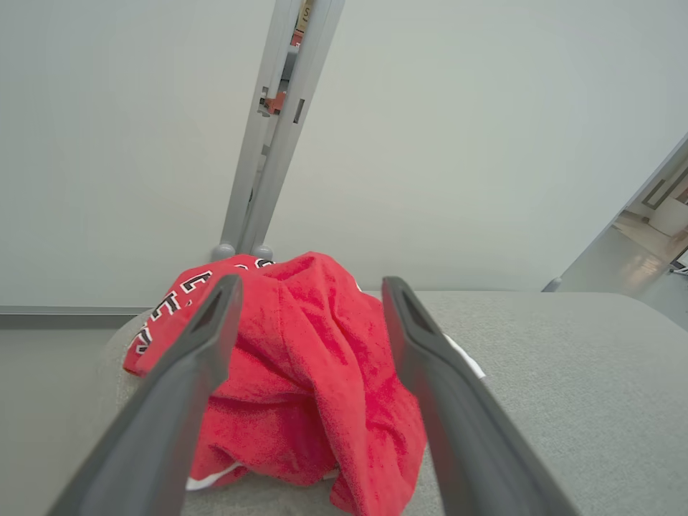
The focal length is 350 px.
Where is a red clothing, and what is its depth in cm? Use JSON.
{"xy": [306, 372], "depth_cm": 16.1}
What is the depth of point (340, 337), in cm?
18.2
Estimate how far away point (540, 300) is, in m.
0.563
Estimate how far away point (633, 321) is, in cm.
61.3
